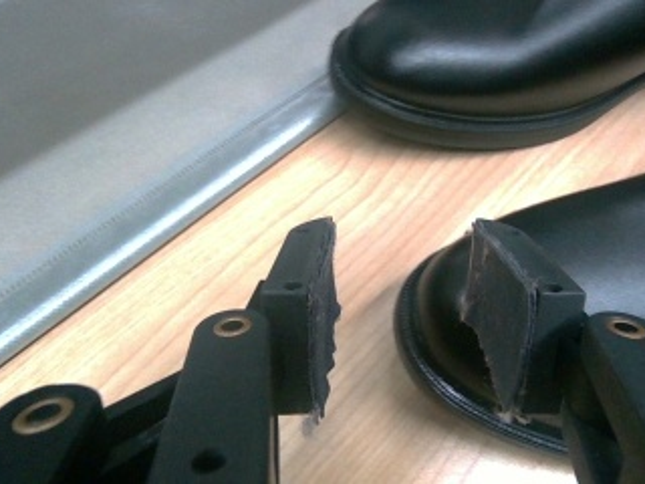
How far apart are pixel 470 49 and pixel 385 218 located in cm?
8.2

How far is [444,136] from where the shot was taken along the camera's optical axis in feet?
0.644

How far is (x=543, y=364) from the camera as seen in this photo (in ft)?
0.241

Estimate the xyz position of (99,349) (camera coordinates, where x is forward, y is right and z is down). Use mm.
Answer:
(172, -84, 41)

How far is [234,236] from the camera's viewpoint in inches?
7.59

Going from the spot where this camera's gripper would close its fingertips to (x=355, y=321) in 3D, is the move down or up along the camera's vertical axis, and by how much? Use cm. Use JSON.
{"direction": "down", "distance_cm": 2.5}

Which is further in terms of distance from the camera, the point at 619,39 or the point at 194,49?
the point at 194,49

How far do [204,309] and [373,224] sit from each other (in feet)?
0.257

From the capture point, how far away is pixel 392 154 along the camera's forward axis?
0.210 m

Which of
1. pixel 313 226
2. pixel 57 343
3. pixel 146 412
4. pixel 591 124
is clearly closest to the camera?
pixel 146 412

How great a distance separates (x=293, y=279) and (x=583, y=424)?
0.176ft

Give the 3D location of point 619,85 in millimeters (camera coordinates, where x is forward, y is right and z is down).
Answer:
(198, 144, -76)

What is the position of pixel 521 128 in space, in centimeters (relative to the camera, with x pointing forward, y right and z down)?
(19.5, 9.2, -5.3)

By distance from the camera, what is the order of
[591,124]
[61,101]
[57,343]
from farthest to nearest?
1. [61,101]
2. [591,124]
3. [57,343]

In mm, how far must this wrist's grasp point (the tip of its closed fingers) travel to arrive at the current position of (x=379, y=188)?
95

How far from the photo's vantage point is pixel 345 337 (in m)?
0.167

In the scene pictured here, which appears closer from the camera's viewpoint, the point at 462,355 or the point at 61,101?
the point at 462,355

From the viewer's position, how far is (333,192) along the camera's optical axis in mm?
201

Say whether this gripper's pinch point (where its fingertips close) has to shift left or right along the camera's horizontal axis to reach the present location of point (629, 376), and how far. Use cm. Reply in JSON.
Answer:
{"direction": "right", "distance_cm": 2.1}

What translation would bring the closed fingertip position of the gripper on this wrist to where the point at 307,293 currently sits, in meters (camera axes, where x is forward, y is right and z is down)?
(-0.036, -0.023, 0.002)

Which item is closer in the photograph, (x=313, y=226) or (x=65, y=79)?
(x=313, y=226)

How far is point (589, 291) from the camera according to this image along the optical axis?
4.21 inches

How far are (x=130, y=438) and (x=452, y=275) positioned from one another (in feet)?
0.291

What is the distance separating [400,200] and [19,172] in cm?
17.8

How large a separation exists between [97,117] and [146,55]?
0.162 ft

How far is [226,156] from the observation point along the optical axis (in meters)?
0.210

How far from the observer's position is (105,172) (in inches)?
8.35
